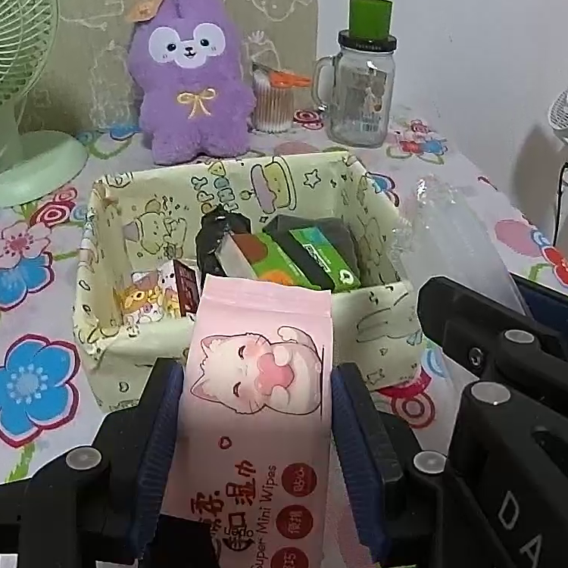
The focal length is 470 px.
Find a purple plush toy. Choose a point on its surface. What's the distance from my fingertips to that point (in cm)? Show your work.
Where the fingertips would meet: pixel (251, 372), depth ≈ 13.1 cm
Purple plush toy: pixel (191, 80), depth ≈ 50.2 cm
Forward = object depth − fingertip depth = 50.2 − 13.1 = 37.1 cm
Right of the fingertips ≈ -6.9 cm
Down from the fingertips ≈ -22.8 cm
Distance = √(forward² + right² + down²) = √(37.1² + (-6.9)² + (-22.8)²) = 44.1 cm
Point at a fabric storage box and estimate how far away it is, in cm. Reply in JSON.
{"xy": [379, 332], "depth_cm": 24.4}
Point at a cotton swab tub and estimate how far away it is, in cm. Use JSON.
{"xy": [274, 99], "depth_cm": 57.5}
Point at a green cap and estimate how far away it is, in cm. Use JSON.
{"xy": [369, 20], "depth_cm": 48.2}
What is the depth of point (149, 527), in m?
0.072
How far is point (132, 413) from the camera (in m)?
0.092
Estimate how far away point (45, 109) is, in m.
0.598
